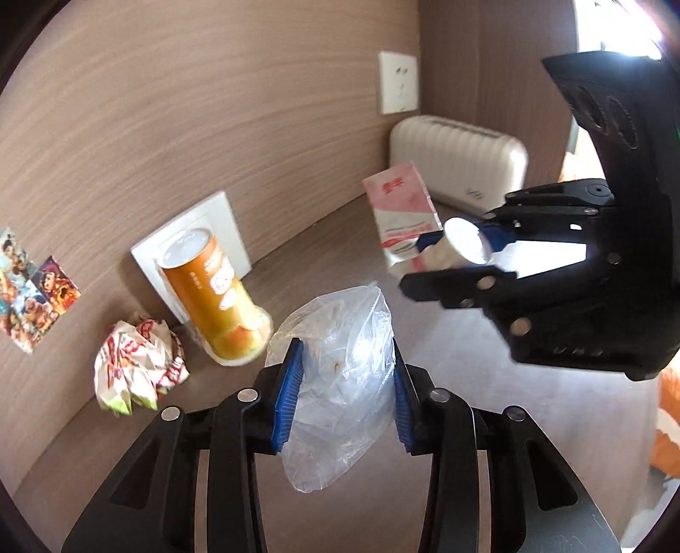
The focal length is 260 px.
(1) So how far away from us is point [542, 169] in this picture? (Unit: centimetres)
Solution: I'd say 24.8 cm.
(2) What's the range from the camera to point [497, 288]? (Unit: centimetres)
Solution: Estimated at 9.4 cm.
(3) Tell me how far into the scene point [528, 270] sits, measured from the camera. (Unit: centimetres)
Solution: About 20.8 cm.
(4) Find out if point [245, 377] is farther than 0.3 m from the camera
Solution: No.
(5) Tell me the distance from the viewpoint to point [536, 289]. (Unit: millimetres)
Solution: The camera is 79 mm from point [536, 289].
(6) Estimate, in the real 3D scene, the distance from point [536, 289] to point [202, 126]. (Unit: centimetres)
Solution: My estimate is 21.4 cm.
